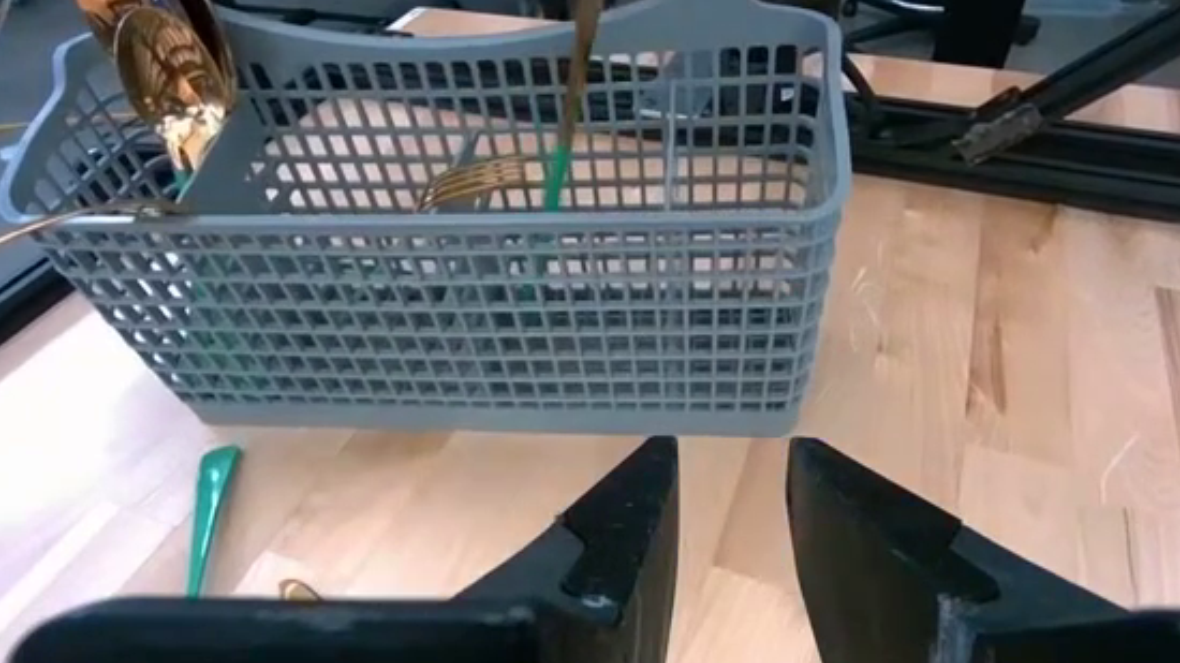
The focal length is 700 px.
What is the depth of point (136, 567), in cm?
30.6
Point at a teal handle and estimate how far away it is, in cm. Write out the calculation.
Location: (222, 460)
Opposite edges: (186, 578), (224, 448)
Span in the image = √((224 − 186)² + (578 − 448)²) = 135 px
True span ≈ 6.5 cm
Distance = focal length × true span ÷ span in the image = 700 × 6.5 ÷ 135 = 33.7 cm
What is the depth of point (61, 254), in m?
0.265
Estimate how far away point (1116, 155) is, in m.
0.430
